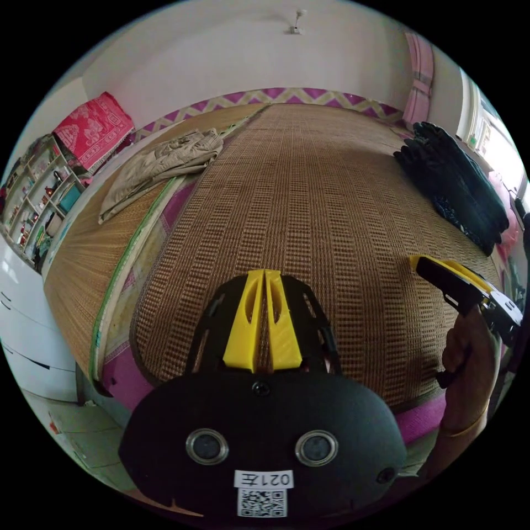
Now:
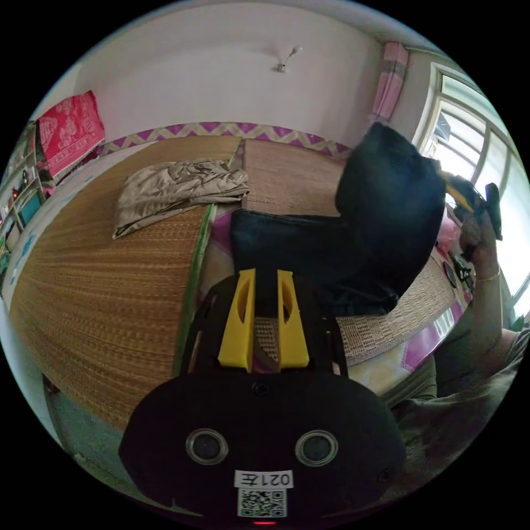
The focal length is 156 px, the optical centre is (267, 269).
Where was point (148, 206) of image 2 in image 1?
[118, 193]
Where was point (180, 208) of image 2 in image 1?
[146, 188]
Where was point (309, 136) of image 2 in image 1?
[348, 96]
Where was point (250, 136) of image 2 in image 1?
[279, 101]
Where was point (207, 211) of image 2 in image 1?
[166, 186]
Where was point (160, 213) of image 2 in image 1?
[131, 197]
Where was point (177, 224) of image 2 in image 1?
[139, 204]
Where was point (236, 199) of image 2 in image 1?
[201, 166]
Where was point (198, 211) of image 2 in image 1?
[159, 187]
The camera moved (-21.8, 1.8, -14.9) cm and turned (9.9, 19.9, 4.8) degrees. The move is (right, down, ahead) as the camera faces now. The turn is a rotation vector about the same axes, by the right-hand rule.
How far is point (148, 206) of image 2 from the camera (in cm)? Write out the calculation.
In image 1: (118, 193)
Lens distortion: too large to triangulate
Estimated depth: about 29.9 cm
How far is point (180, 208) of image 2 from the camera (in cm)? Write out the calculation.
In image 1: (146, 188)
Lens distortion: too large to triangulate
Estimated depth: about 36.8 cm
